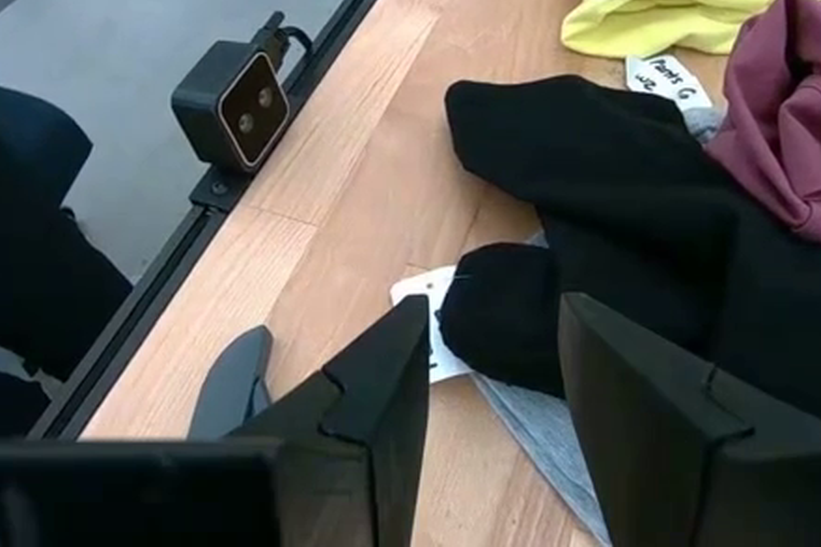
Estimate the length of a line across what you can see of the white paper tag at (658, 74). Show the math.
Physical size ≈ 4.7 cm
Endpoints: (625, 62), (707, 94)
Size in pixels = √((707 − 625)² + (94 − 62)²) = 88 px
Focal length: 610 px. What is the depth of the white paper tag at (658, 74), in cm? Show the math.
Distance = focal length × physical size / size in pixels = 610 × 4.7 / 88 = 32.6 cm
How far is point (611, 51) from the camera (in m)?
0.342
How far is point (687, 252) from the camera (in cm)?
20.2
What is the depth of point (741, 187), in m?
0.215
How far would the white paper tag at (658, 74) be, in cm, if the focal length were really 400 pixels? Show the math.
Distance = focal length × physical size / size in pixels = 400 × 4.7 / 88 = 21.4 cm
